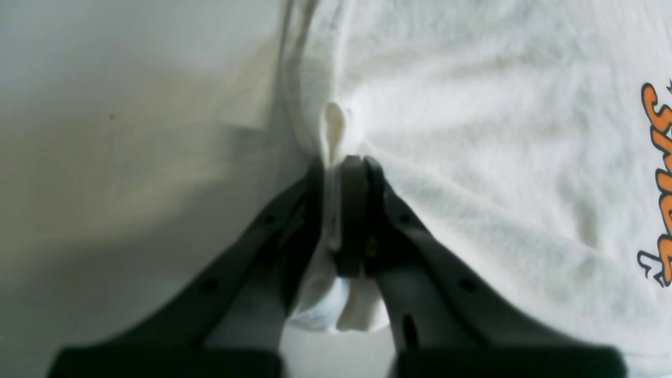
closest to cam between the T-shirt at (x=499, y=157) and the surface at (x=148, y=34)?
Looks like the surface at (x=148, y=34).
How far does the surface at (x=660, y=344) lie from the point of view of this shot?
It's roughly 16.8 centimeters from the lens.
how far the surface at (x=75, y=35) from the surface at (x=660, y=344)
34.5 centimeters or so.
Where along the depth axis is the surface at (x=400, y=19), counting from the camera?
The surface at (x=400, y=19) sits about 15.0 centimeters away.
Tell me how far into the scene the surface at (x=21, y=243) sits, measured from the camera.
Around 10.5 centimeters.
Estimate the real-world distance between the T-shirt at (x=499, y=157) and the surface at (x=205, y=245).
I'd say 15.6 centimeters.
